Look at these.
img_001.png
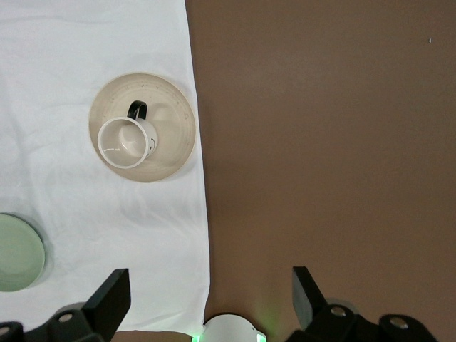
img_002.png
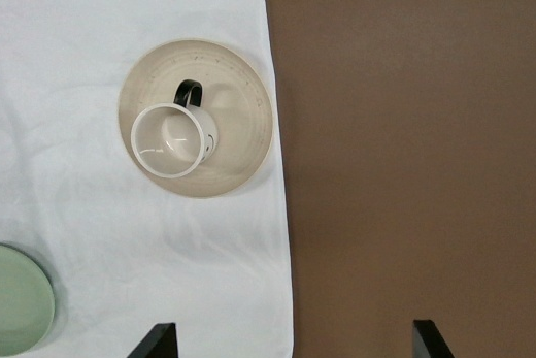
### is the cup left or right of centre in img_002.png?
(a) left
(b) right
(a)

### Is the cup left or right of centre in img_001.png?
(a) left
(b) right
(a)

